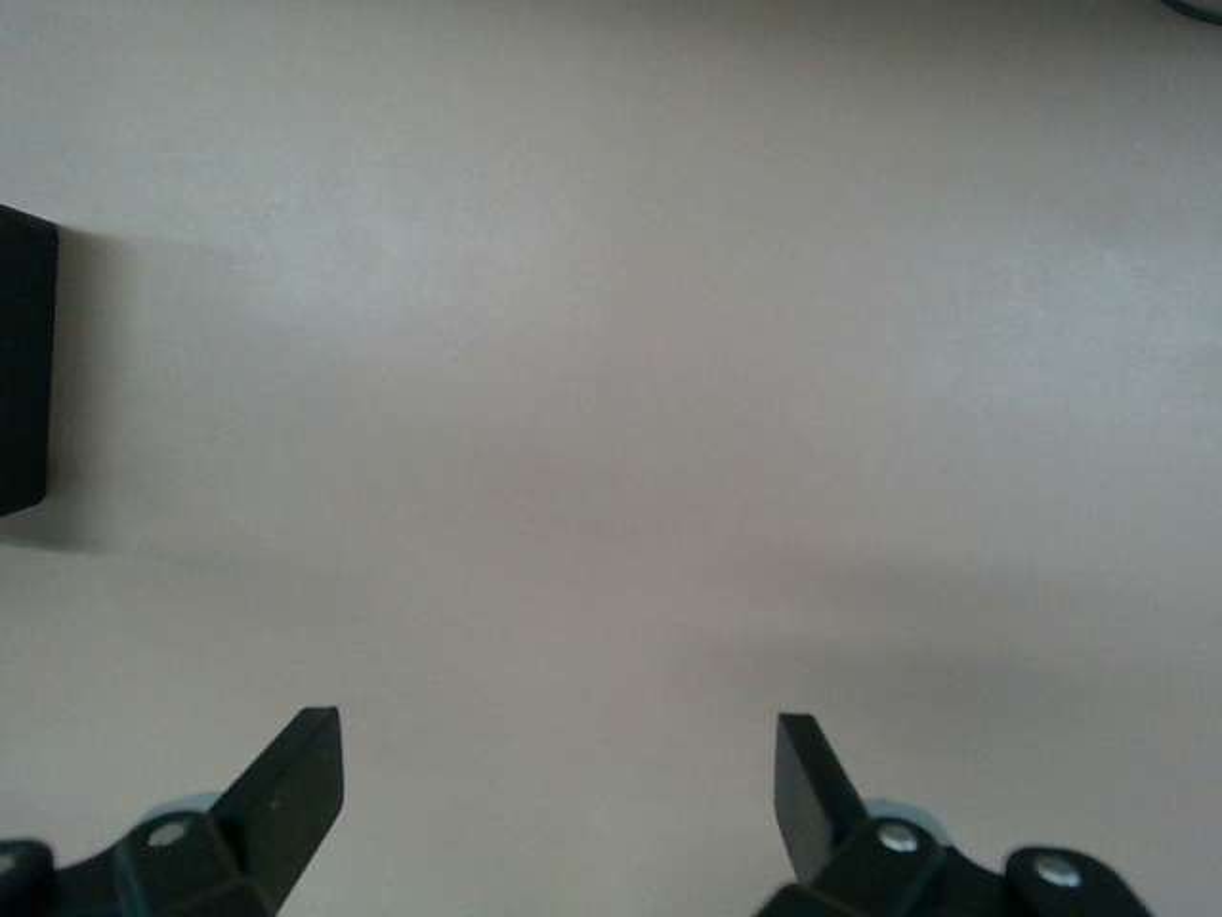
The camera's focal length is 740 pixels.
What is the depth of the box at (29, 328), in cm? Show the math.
Physical size ≈ 22.1 cm
Endpoints: (29, 214), (29, 507)
Apparent size = 507 - 214 = 293 px
Distance = focal length × physical size / apparent size = 740 × 22.1 / 293 = 55.8 cm
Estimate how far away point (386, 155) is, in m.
0.550
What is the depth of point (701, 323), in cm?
55.8
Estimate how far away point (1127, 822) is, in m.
0.595
